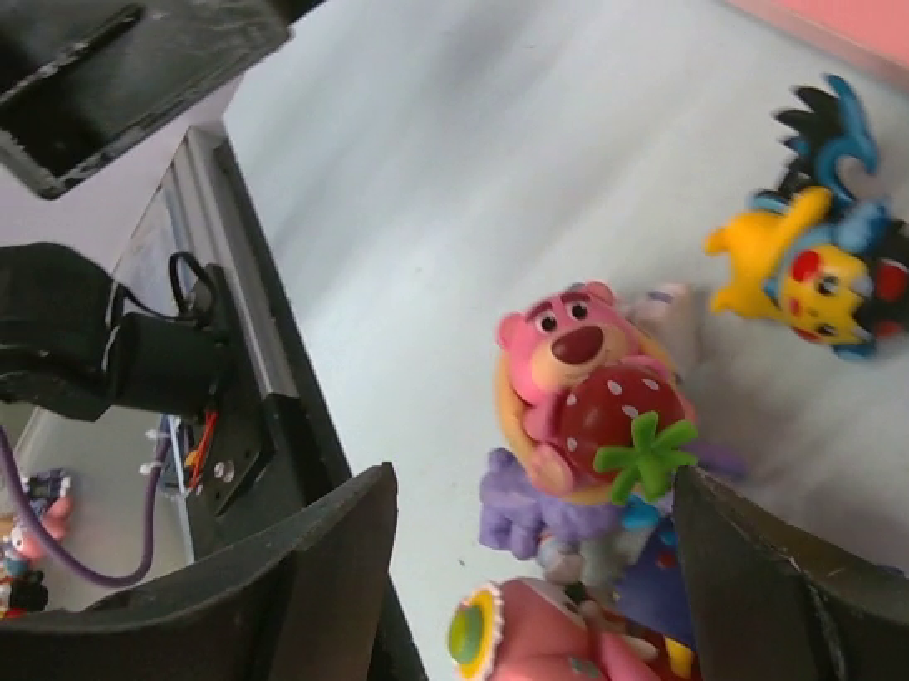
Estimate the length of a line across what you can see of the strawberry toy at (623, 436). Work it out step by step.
Actual size ≈ 3.2 cm
Edges: (585, 477), (671, 386)
Size in the image = √((671 - 585)² + (477 - 386)²) = 125 px
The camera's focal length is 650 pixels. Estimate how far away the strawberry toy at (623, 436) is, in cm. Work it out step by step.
Distance = focal length × actual size / size in the image = 650 × 3.2 / 125 = 16.6 cm
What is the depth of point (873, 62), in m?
0.190
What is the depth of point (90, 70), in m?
0.168
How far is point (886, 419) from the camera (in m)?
0.185
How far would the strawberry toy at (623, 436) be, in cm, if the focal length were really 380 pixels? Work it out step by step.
Distance = focal length × actual size / size in the image = 380 × 3.2 / 125 = 9.7 cm
